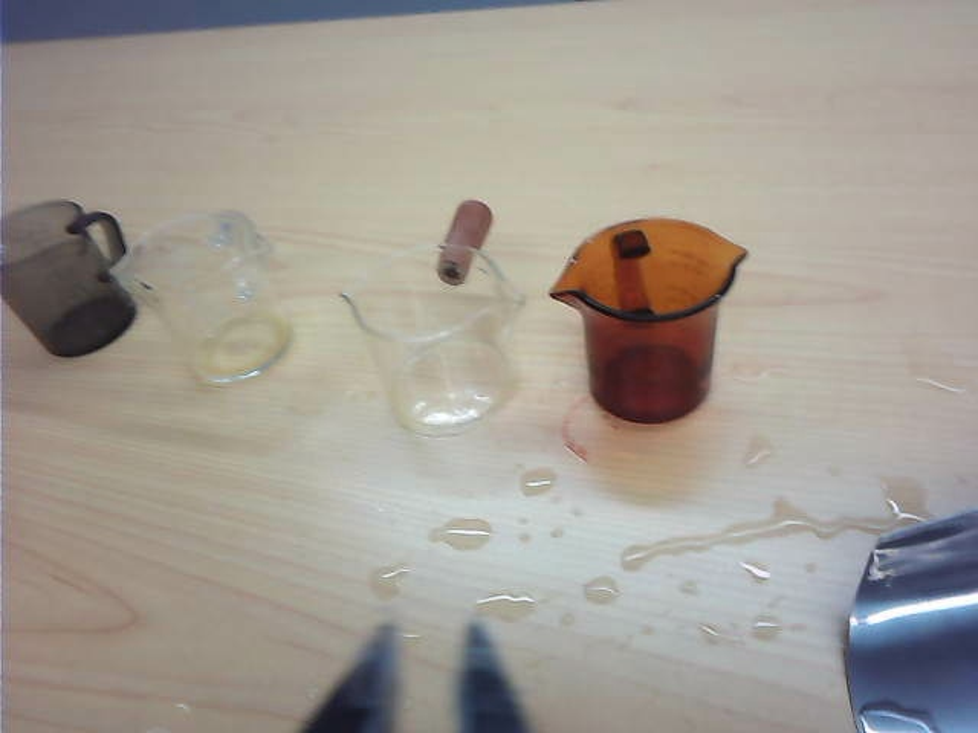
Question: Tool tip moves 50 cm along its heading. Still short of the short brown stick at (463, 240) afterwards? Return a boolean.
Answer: false

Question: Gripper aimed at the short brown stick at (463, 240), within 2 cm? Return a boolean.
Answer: false

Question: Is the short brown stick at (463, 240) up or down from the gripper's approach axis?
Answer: down

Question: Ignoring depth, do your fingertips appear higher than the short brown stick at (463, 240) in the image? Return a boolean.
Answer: false

